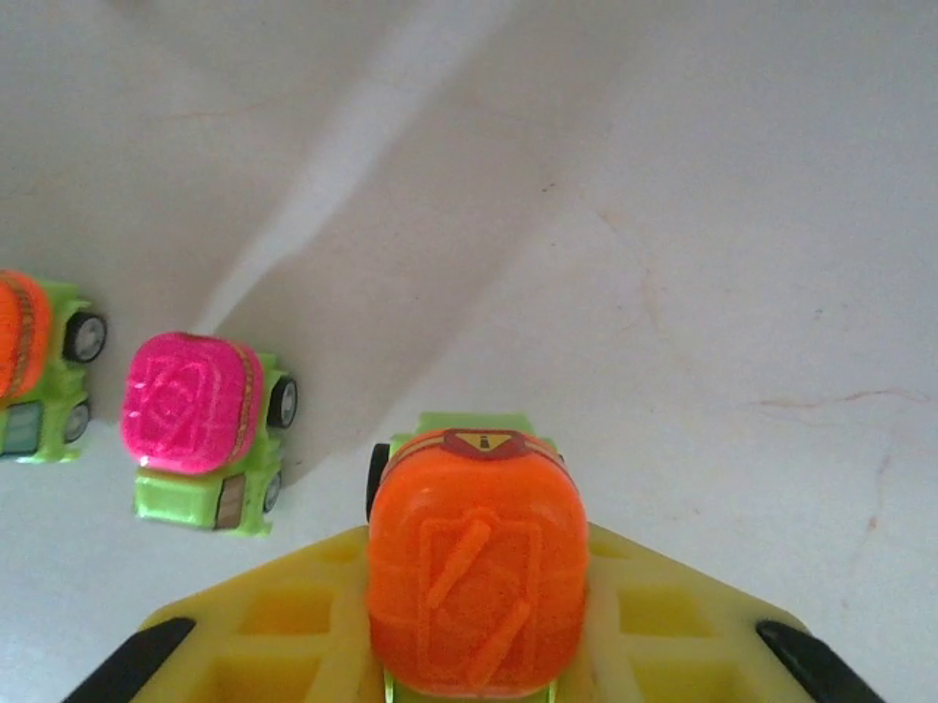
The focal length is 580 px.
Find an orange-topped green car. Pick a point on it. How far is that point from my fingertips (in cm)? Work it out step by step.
Where the fingertips would meet: at (474, 557), depth ~ 9.4 cm
Orange-topped green car: at (53, 336), depth ~ 13.3 cm
Forward = object depth - fingertip depth = 13.3 - 9.4 = 3.9 cm
Right of the fingertips ~ -9.8 cm
Down from the fingertips ~ -3.7 cm
Distance = sqrt(forward**2 + right**2 + down**2) = sqrt(3.9**2 + (-9.8)**2 + (-3.7)**2) = 11.2 cm
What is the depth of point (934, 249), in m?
0.144
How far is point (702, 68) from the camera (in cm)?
14.1
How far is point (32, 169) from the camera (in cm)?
14.7
